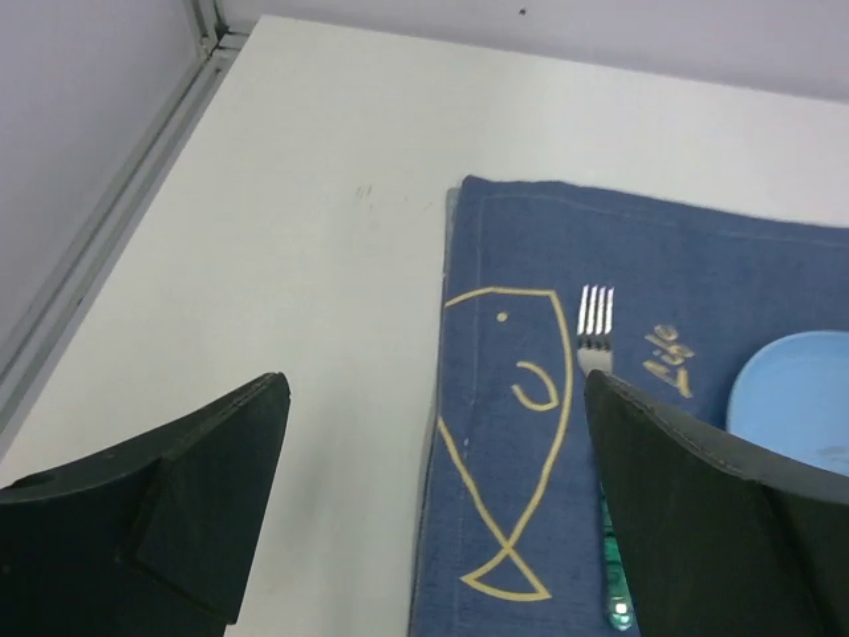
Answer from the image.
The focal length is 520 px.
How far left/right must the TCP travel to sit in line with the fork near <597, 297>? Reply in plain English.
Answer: From here, 12.1 cm right.
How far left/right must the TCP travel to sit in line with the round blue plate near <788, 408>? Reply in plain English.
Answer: From here, 23.8 cm right.
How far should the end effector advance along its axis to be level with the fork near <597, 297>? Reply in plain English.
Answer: About 18.0 cm.
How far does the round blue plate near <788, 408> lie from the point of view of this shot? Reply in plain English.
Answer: 34.5 cm from the camera.
